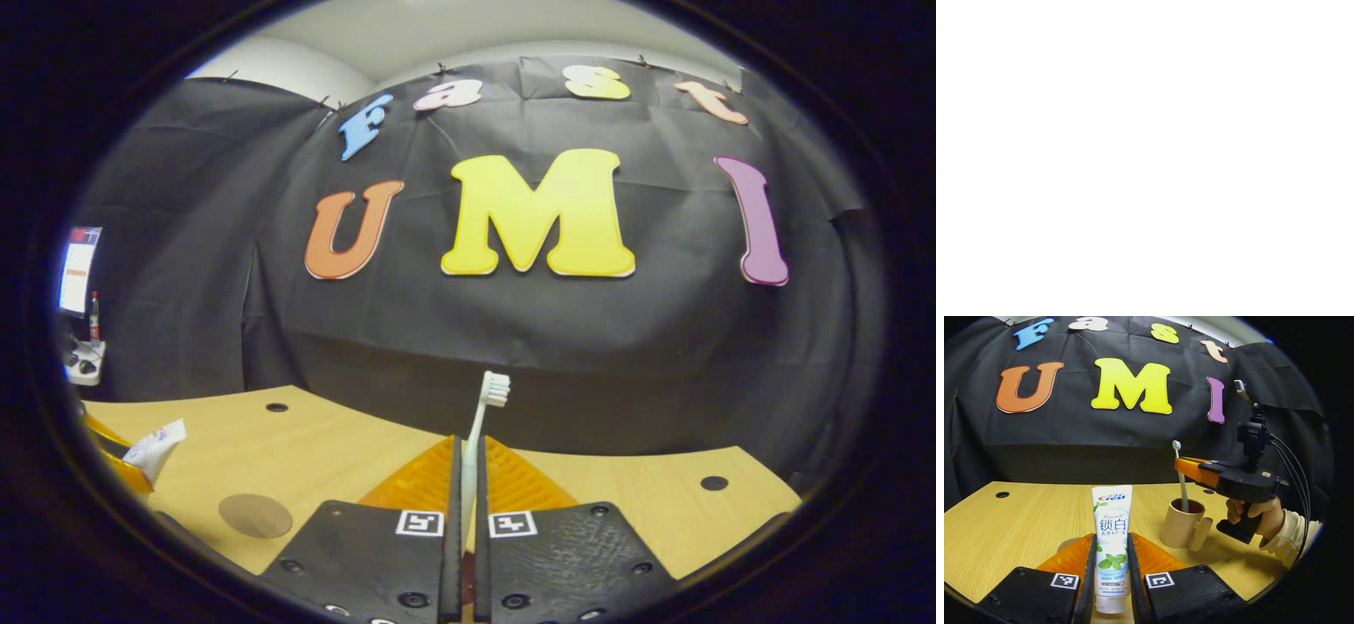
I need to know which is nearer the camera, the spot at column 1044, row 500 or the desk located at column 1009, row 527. The desk located at column 1009, row 527
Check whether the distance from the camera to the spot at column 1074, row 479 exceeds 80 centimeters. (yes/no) No
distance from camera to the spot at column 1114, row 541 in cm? 11.2 centimeters
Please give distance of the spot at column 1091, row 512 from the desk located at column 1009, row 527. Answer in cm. 24.8 centimeters
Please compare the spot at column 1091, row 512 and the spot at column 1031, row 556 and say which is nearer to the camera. The spot at column 1031, row 556
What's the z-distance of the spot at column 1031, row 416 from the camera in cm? 42.2 centimeters
